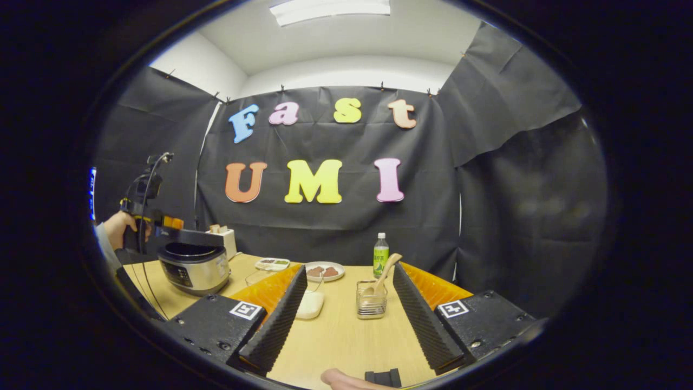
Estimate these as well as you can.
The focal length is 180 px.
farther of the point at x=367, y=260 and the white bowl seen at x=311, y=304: point at x=367, y=260
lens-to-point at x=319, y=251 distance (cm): 102.2
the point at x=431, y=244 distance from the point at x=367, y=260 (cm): 41.4
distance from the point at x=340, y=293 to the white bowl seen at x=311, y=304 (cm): 14.7
